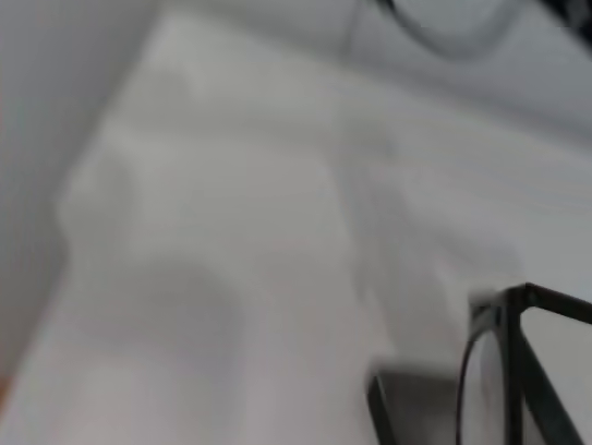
> what is distance between the point at (229,420) and the point at (249,423)
In millimeters, please.
The real-world distance between the point at (229,420) and the point at (249,423) is approximately 12 millimeters.
> Check whether the point at (73,20) lies at a greater depth than the point at (252,422).
Yes
> Looking at this photo, what's the depth of the point at (286,381) in millimeters?
From the look of it, the point at (286,381) is 414 millimeters from the camera.
> Quick one: depth of the point at (249,423) in millimeters?
From where the picture was taken, the point at (249,423) is about 386 millimeters away.
> Kindly provide the distance between the point at (299,7) and the point at (286,381). In millimeters, please.
Taking depth into account, the point at (299,7) and the point at (286,381) are 397 millimeters apart.
> Estimate how far from the lens the point at (299,7) is. In millimeters, please.
The point at (299,7) is at a depth of 657 millimeters.
> What distance is the point at (229,420) from the camera at in millimeters?
The point at (229,420) is at a depth of 383 millimeters.
